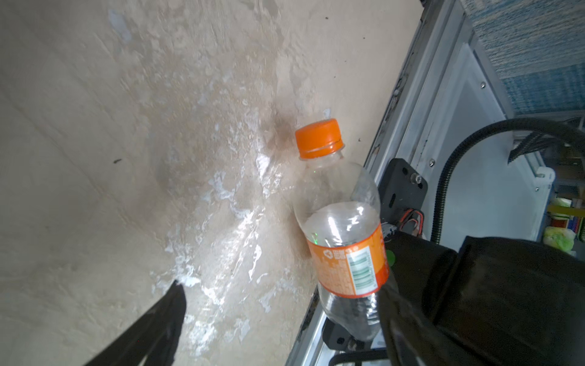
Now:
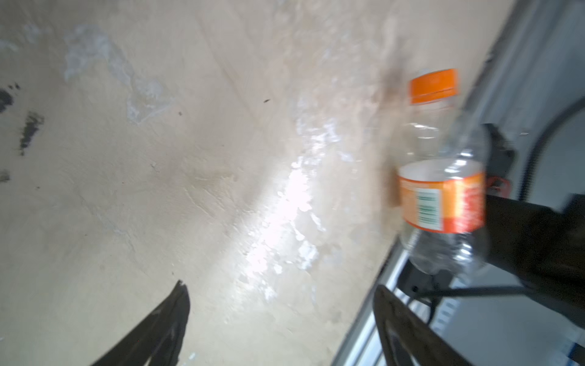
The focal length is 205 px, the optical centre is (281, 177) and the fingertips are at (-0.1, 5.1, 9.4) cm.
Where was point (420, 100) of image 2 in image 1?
[308, 156]
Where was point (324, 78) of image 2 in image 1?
[202, 127]
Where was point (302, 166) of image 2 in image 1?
[182, 233]
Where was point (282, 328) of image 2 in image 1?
out of view
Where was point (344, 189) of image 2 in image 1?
[243, 250]
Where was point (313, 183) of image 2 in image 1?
[201, 251]
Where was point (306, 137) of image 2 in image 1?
[184, 198]
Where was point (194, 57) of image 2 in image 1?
out of view
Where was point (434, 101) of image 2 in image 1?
[323, 157]
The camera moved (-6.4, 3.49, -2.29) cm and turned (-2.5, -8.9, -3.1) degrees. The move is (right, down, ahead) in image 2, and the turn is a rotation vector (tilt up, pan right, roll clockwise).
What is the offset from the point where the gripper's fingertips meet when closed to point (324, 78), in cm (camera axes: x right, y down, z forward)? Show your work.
Same point in image 1: (202, 127)
Lens distortion: small
Corrected for the turn = (202, 127) rotated by (2.5, 8.9, 3.1) degrees = (239, 117)
Shift in x = 239 − 324 = -85 px
Pixels from centre = 239 − 281 = -42 px
Depth = (focal length × move right − pixels from centre × move ahead) / shift = (205 × (-6.4) − (-42) × (-2.29)) / (-85) = (-1312 − 96.18) / (-85) = -1408.18 / (-85) = 16.6 cm
Right of the camera ≈ 3.5 cm
Down from the camera ≈ -7.5 cm
Offset = (right, down, depth) − fingertips = (3.5, -7.5, 16.6) − (-0.1, 5.1, 9.4) = (3.6, -12.6, 7.2) cm
Would the fingertips close on that exact spot? no
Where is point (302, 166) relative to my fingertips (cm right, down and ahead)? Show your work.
Same point in image 1: (182, 233)
Lens distortion: small
Corrected for the turn = (182, 233) rotated by (2.5, 8.9, 3.1) degrees = (217, 216)
Shift in x = 217 − 302 = -85 px
Pixels from centre = 217 − 281 = -64 px
Depth = (focal length × move right − pixels from centre × move ahead) / shift = (205 × (-6.4) − (-64) × (-2.29)) / (-85) = (-1312 − 146.56) / (-85) = -1458.56 / (-85) = 17.2 cm
Right of the camera = (x − centre x) × depth / focal length = (302 − 281) × 17.2 / 205 = 1.8 cm
Down from the camera = (y − centre y) × depth / focal length = (166 − 177) × 17.2 / 205 = -0.9 cm
Offset = (right, down, depth) − fingertips = (1.8, -0.9, 17.2) − (-0.1, 5.1, 9.4) = (1.9, -6.0, 7.8) cm
Would the fingertips close on that exact spot? no
